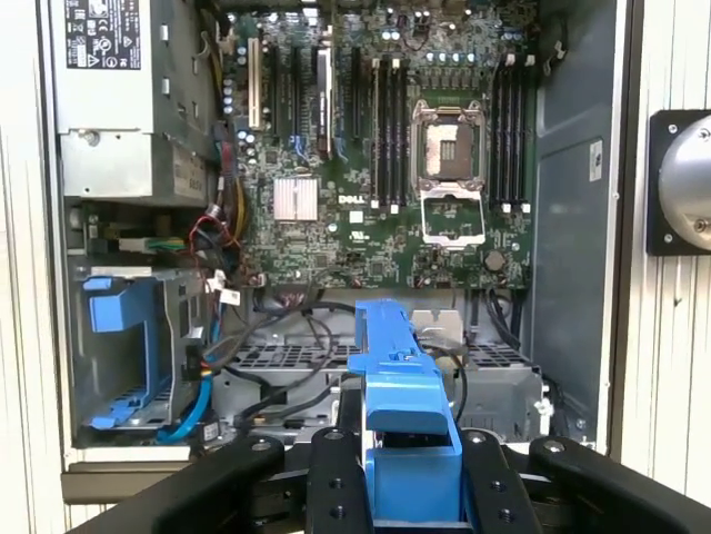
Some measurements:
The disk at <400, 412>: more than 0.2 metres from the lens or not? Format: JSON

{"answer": false}

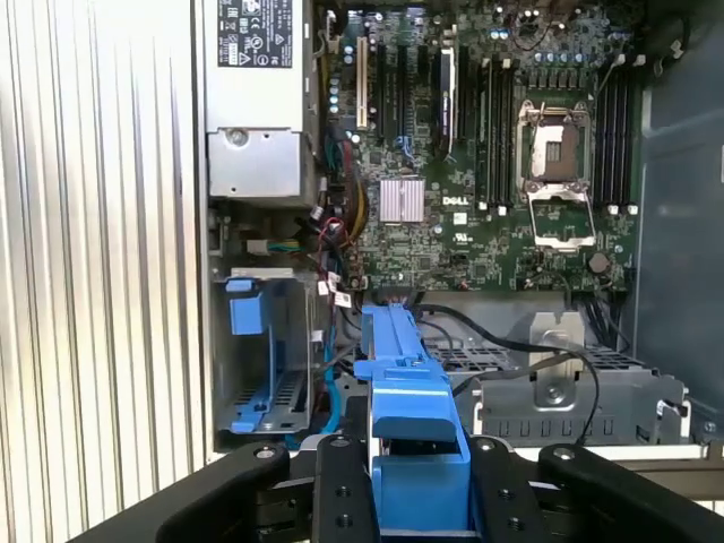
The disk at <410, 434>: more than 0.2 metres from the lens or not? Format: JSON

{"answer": false}

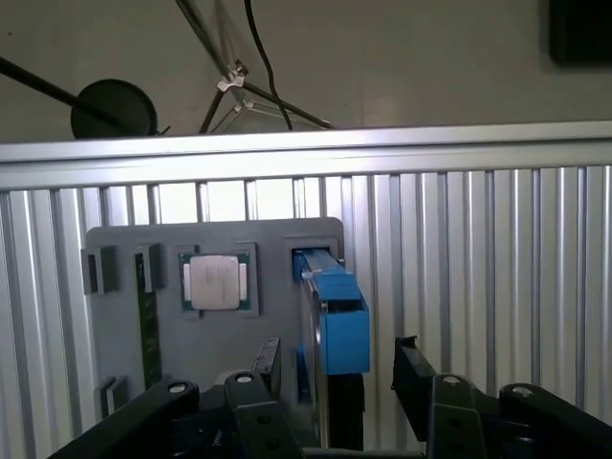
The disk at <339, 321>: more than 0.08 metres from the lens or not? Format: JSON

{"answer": true}

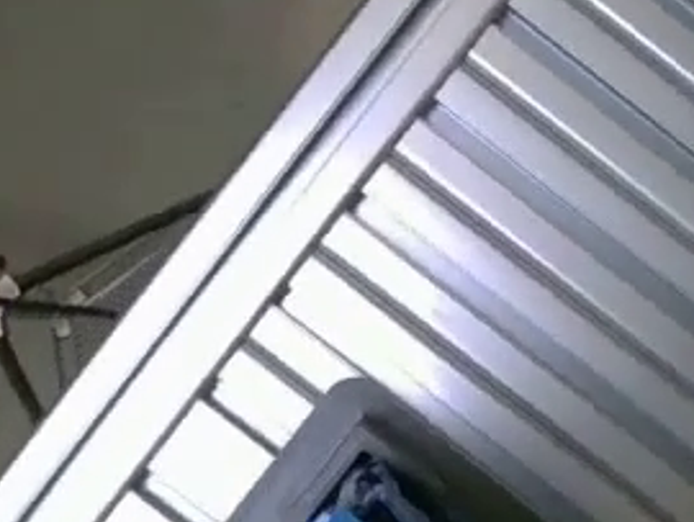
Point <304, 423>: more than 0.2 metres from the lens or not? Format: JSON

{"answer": true}

